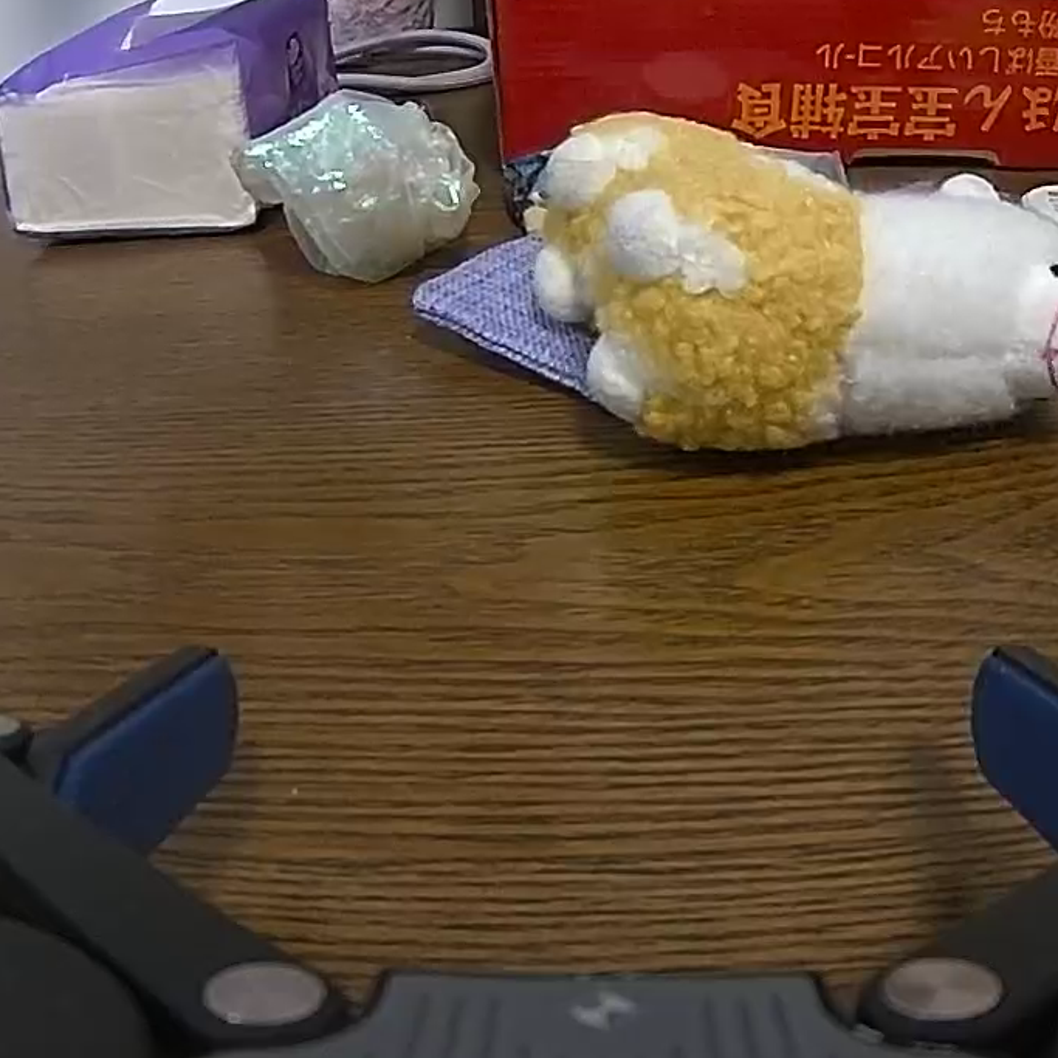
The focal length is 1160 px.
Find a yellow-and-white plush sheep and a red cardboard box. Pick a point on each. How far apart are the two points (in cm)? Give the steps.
Yellow-and-white plush sheep: at (766, 307), depth ≈ 21.9 cm
Red cardboard box: at (860, 42), depth ≈ 40.4 cm
Difference in the image plane ≈ 12.5 cm
Depth difference = 40.4 - 21.9 = 18.5 cm
Total distance = √(difference in the image plane² + depth difference²) = √(12.5² + 18.5²) = 22.3 cm
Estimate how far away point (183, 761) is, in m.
0.121
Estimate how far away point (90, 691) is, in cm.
18.9
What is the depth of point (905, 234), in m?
0.234
